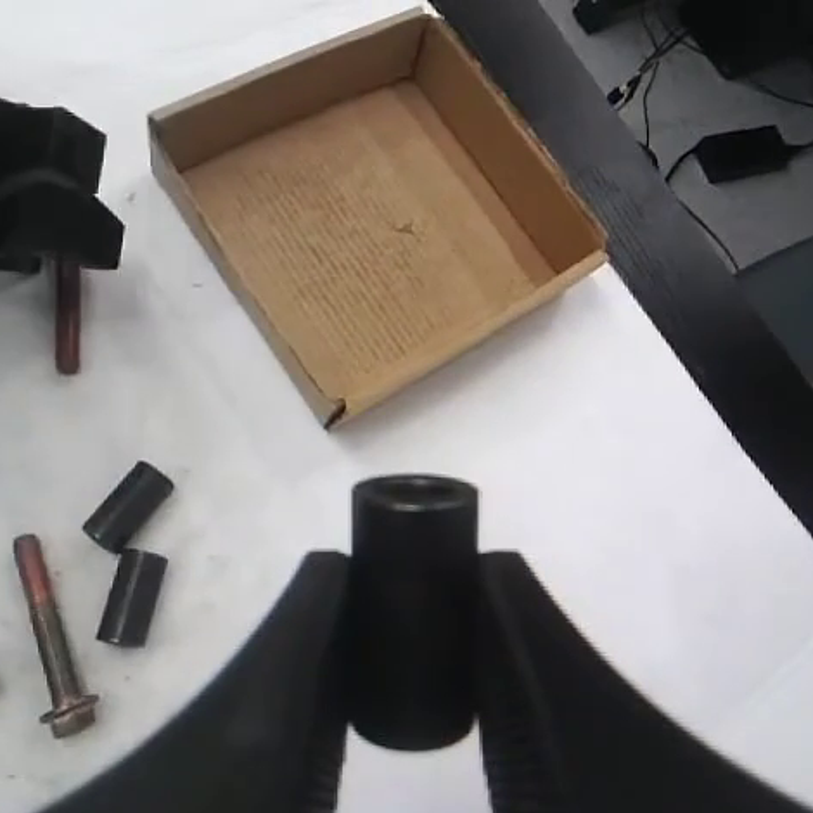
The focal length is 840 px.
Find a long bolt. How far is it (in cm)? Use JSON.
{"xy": [73, 708], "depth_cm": 30.1}
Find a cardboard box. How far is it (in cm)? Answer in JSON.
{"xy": [384, 215], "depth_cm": 42.1}
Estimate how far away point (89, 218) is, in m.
0.327
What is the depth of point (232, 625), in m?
0.338
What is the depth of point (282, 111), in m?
0.412
